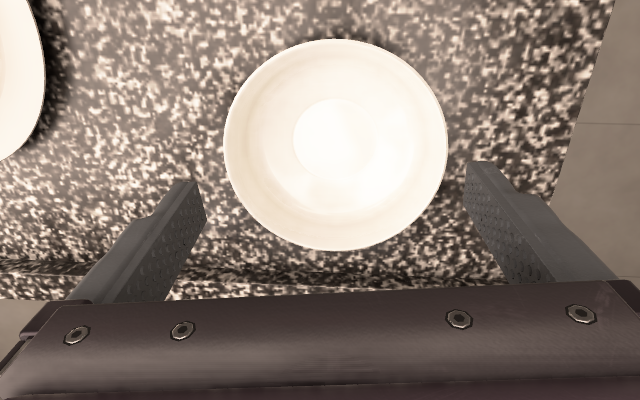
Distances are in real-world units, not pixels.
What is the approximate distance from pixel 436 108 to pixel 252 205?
172 mm

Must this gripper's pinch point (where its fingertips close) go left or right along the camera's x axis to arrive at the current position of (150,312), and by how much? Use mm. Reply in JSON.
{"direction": "left", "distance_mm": 38}

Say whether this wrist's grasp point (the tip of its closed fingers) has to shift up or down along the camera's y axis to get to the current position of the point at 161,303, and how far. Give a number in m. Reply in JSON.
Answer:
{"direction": "down", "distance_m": 0.024}

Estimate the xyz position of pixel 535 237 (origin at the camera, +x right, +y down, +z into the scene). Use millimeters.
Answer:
(60, 11, 108)

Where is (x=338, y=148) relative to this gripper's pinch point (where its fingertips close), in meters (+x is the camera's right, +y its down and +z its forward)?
(0.013, -0.044, 0.191)

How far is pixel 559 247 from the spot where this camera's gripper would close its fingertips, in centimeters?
8.7

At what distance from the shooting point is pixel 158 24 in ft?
1.052

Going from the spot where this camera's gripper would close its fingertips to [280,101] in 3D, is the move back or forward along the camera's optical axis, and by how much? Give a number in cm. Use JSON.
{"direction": "forward", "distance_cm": 16.6}

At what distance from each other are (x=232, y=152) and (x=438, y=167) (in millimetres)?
169

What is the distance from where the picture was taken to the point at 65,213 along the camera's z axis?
0.412 m

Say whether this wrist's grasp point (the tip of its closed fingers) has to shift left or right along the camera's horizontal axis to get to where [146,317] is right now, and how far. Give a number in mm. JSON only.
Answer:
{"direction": "left", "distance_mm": 39}

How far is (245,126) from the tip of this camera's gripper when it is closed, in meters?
0.184

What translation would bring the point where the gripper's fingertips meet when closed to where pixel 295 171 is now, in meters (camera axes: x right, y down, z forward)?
(-0.028, -0.024, 0.200)

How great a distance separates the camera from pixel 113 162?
0.381 m

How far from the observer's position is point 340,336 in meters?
0.067

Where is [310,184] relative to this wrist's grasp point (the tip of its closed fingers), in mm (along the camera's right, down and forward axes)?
(-13, -12, 205)

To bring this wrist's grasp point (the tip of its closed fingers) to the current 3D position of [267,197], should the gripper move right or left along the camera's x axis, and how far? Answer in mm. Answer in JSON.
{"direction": "left", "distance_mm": 53}

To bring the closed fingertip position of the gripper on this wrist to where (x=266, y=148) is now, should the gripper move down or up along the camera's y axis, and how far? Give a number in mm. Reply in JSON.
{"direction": "up", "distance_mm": 43}

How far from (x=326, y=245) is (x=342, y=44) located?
172 millimetres

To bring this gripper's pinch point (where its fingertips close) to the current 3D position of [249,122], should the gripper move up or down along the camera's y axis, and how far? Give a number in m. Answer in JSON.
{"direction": "up", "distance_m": 0.063}
